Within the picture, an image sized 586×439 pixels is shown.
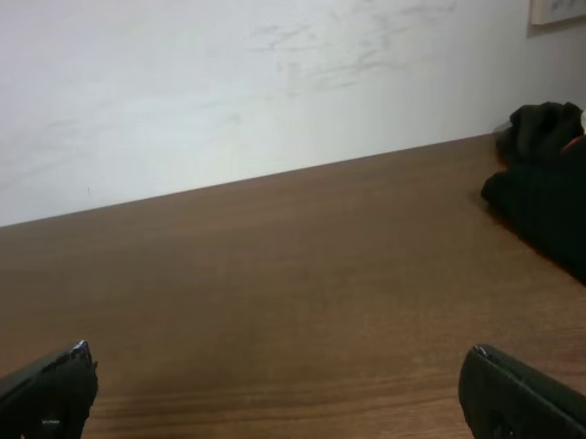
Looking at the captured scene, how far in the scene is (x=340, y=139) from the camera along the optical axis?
0.610 meters

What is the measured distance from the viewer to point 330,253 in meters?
0.423

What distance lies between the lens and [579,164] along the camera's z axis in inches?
16.01

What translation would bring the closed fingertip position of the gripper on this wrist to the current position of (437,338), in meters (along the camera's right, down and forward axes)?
(0.113, 0.056, 0.209)

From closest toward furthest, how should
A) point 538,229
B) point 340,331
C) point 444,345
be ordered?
point 444,345 < point 340,331 < point 538,229

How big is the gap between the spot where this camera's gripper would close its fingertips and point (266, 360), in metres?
0.234

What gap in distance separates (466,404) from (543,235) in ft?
1.089

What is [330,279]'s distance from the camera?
0.385 m

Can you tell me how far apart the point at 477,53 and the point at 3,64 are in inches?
26.22

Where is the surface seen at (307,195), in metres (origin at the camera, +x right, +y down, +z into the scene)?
(0.019, -0.033, 0.546)

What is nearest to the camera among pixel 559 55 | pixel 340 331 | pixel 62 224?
pixel 340 331

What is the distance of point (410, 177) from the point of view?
0.536 metres

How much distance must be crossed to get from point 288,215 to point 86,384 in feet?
1.387

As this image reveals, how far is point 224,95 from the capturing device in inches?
22.49

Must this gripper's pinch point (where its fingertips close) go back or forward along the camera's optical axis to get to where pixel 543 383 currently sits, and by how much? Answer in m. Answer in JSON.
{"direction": "back", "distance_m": 0.023}

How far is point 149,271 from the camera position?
0.458m

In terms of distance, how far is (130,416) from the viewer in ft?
0.954

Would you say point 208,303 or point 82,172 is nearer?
point 208,303

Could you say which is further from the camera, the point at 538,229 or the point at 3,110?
the point at 3,110

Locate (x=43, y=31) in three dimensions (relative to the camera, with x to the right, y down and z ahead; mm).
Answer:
(-339, -256, 518)

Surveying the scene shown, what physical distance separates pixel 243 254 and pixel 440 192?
0.250m

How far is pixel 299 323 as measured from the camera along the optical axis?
343mm

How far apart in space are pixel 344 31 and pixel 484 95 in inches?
8.92

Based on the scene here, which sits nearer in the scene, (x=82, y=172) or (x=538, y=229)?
(x=538, y=229)

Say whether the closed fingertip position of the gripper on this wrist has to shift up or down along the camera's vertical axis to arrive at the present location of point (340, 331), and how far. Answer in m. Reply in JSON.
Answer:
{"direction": "down", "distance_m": 0.057}

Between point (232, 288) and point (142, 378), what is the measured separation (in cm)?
12.0

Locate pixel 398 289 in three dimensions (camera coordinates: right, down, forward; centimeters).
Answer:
(9.4, 6.2, 35.7)
